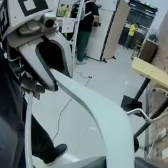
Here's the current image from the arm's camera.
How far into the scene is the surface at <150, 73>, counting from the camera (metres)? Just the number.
0.96
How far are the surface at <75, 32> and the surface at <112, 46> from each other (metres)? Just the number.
1.72
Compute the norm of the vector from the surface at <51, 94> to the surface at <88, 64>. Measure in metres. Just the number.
1.42
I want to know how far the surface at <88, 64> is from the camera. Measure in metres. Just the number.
2.64
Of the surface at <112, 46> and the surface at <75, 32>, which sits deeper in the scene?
surface at <112, 46>
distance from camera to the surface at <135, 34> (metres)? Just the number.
4.38
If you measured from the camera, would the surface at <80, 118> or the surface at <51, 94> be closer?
surface at <80, 118>
